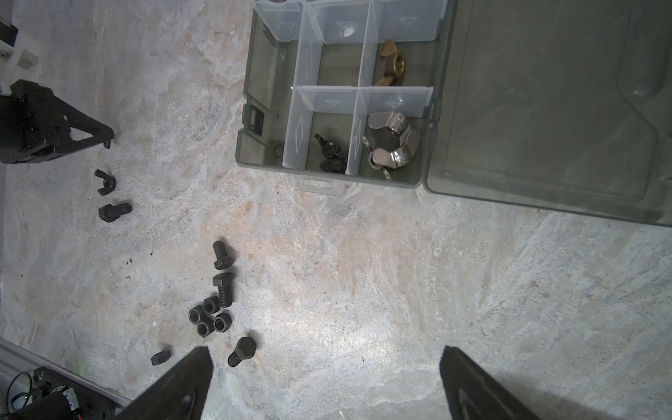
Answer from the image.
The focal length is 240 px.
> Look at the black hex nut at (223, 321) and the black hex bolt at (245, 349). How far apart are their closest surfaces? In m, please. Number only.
0.025
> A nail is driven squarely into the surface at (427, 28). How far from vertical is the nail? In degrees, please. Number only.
89
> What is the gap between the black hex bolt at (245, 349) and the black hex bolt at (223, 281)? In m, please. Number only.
0.043
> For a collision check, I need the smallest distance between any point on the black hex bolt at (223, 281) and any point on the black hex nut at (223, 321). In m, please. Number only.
0.012
